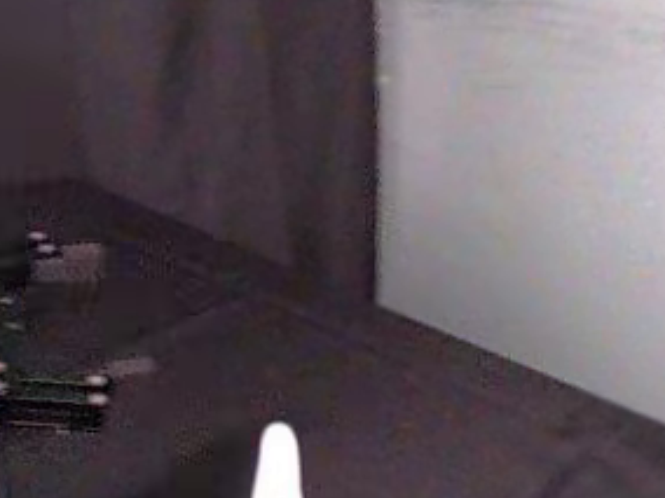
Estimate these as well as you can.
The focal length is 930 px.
the spot at 361,281 camera range (centimeters): 103.4
viewer distance to the spot at 104,232 (centimeters): 77.9
camera-to-spot at 570,277 distance (centimeters): 90.3
